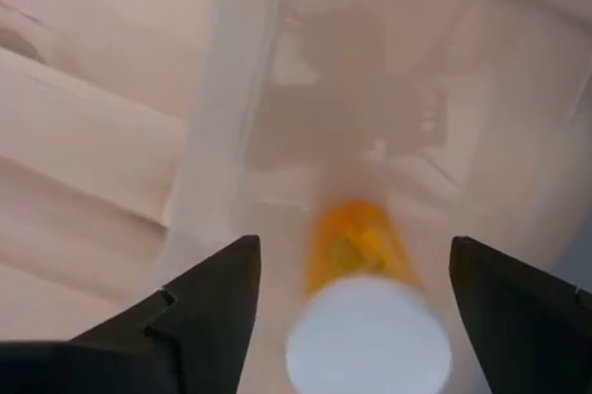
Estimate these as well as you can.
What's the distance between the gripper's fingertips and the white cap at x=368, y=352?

That's about 2.6 cm.

